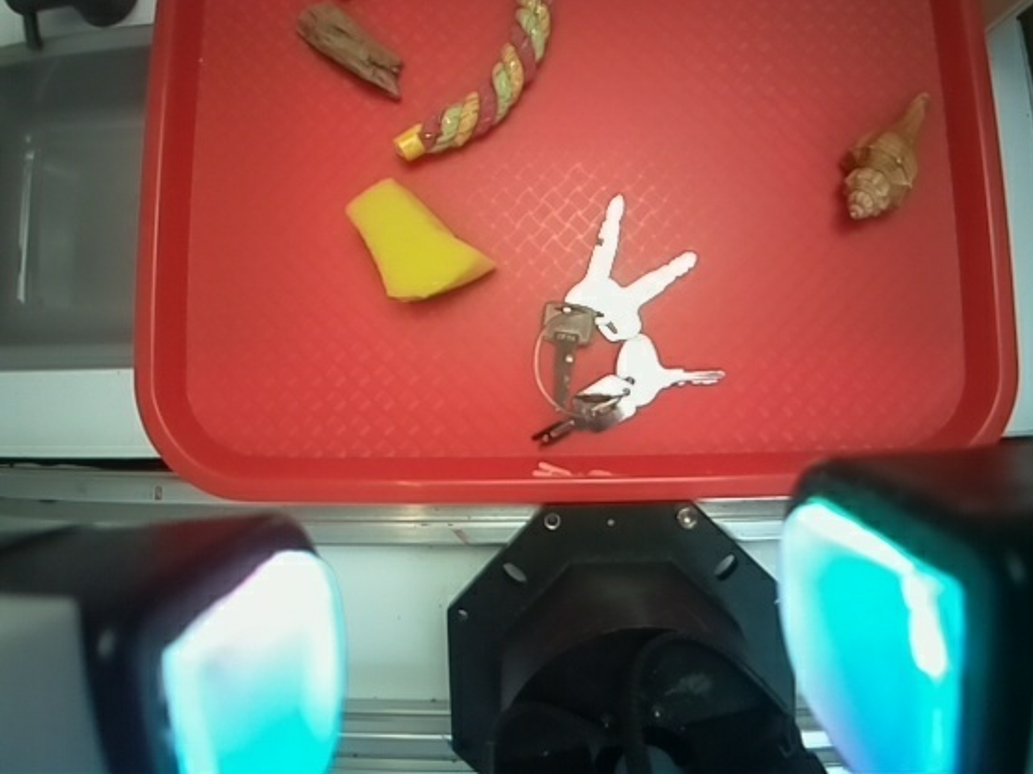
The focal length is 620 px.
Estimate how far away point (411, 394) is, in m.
0.309
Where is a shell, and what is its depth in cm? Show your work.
Location: (884, 166)
Endpoints: (850, 151), (919, 161)
Size in the image = sqrt((919 - 850)^2 + (161 - 151)^2) = 70 px
Physical size ≈ 3.6 cm
Depth = focal length * physical size / size in the image = 620 * 3.6 / 70 = 31.9 cm
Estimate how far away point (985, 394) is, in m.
0.302
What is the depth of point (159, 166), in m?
0.302
